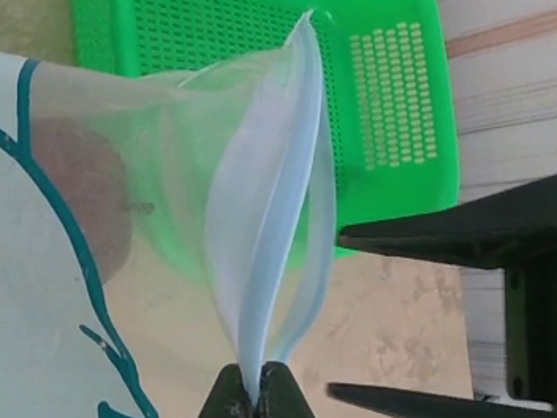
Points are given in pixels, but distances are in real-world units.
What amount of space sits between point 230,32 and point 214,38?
0.020 metres

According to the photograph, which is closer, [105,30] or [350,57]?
[105,30]

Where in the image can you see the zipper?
(274, 198)

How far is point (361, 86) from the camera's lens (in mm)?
618

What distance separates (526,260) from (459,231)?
40 mm

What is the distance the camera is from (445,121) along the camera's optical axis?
1.902 ft

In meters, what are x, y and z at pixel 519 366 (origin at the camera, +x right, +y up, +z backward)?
(0.086, -0.056, -0.227)

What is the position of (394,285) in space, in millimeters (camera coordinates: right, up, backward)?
(123, -81, -667)

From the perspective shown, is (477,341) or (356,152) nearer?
(356,152)

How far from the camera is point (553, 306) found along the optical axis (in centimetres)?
22.1

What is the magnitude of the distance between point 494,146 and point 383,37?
0.998 ft

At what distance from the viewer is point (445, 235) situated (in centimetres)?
20.7

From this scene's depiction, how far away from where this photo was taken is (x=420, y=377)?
69.0cm

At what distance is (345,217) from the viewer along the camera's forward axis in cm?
59.6

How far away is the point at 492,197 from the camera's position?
0.676 feet

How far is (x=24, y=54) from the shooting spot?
14.12 inches

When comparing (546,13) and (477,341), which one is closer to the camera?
(546,13)

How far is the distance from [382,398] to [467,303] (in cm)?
69.6
